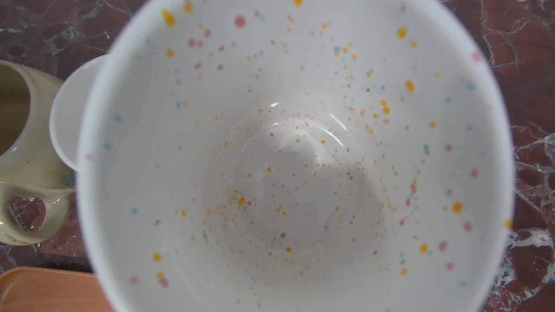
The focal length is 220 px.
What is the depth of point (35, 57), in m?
0.28
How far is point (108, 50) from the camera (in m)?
0.28
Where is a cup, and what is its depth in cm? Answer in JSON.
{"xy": [296, 174], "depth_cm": 12.5}
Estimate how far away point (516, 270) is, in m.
0.23
